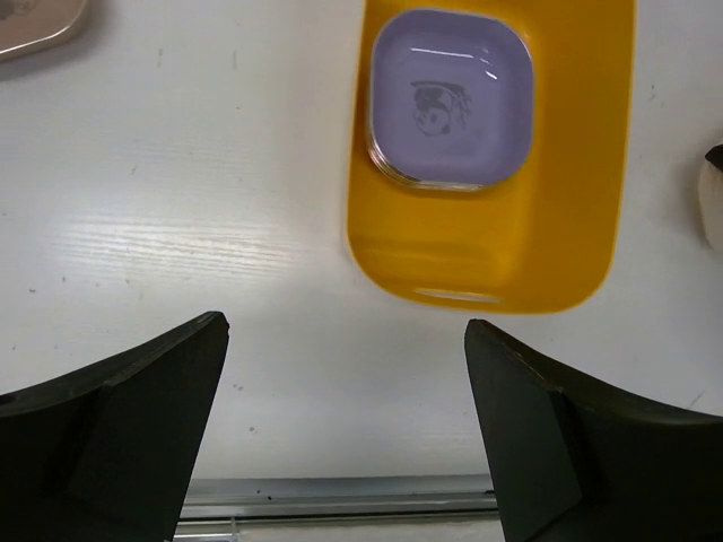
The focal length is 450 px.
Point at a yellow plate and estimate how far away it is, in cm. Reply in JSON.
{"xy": [521, 245], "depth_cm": 43.4}
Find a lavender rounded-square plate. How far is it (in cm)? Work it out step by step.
Pixel: (453, 78)
Opposite edges: (371, 95), (532, 103)
Size in pixels = sqrt((532 - 371)**2 + (103 - 95)**2) = 161 px
Physical size ~ 13.8 cm
Distance = focal length * physical size / size in pixels = 450 * 13.8 / 161 = 38.6 cm
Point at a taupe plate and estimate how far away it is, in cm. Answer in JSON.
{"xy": [34, 25], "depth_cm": 36.2}
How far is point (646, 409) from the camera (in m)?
0.07
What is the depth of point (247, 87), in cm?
40.0
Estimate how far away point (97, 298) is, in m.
0.38
